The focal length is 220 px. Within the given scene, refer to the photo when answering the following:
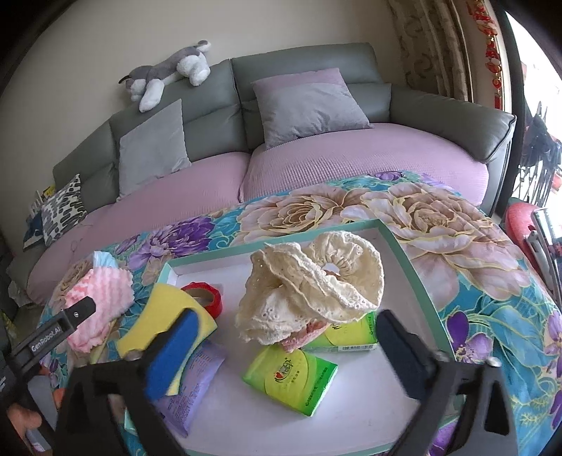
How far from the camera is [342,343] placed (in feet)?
0.517

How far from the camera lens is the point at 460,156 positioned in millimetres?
453

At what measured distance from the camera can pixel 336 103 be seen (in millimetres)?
671

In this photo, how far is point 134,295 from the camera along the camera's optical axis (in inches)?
11.08

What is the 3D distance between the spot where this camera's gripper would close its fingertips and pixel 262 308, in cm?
1.9

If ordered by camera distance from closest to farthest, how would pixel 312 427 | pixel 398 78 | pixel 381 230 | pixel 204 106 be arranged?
pixel 312 427 < pixel 381 230 < pixel 204 106 < pixel 398 78

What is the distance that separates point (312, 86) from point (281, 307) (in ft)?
2.851

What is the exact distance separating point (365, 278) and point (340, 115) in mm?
745

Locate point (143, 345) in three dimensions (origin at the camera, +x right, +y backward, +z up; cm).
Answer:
(-12.3, -14.4, -8.5)

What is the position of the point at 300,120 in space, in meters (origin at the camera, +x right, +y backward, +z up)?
(0.056, -0.677, 0.458)

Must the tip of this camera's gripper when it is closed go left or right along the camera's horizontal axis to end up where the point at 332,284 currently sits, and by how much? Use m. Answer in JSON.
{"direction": "right", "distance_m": 0.029}

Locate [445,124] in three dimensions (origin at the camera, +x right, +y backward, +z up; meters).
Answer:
(0.612, -0.548, 0.468)

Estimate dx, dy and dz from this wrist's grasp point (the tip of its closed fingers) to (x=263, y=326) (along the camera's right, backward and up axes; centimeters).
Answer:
(-1.5, -0.7, -1.6)

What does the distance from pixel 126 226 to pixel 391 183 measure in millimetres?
689

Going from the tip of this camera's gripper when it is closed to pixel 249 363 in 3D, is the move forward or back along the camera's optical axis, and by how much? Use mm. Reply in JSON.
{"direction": "forward", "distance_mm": 51}

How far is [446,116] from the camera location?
54.2 centimetres

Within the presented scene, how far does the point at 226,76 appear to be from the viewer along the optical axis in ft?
2.646

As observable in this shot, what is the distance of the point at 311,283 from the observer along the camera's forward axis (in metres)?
0.136

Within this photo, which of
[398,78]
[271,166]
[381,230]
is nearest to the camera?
[381,230]

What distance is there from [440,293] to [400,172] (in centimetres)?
31.9

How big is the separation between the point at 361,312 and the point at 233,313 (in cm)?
14.8

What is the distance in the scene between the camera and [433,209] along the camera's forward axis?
10.72 inches

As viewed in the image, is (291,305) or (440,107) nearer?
(291,305)

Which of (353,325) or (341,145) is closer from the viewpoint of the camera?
(353,325)

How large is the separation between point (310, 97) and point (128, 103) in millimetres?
1184

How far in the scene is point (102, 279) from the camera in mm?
267

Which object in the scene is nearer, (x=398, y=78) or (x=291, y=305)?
(x=291, y=305)
